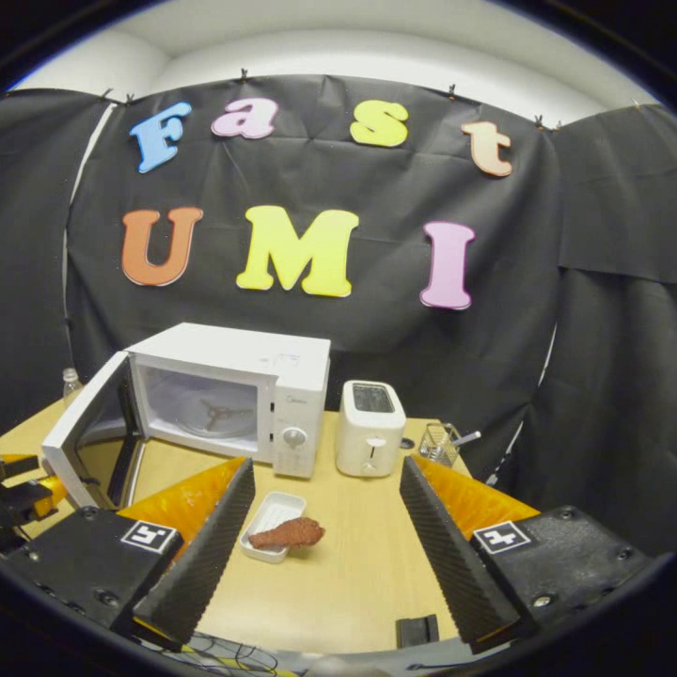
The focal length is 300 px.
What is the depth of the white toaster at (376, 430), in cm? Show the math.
Real size ≈ 12.9 cm
Edge pixels: (339, 426), (403, 433)
Apparent size = √((403 − 339)² + (433 − 426)²) = 64 px
Depth = focal length × real size ÷ apparent size = 300 × 12.9 ÷ 64 = 60.5 cm
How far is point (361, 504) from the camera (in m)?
0.502
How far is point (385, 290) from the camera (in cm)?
89.3
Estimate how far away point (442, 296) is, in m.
0.874
